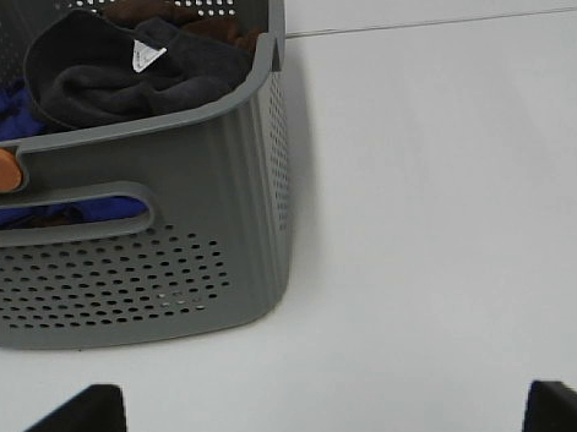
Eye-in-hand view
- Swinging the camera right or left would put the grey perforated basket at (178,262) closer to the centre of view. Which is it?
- Left.
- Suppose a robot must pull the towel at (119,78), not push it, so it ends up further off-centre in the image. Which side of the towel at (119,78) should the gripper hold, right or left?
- Left.
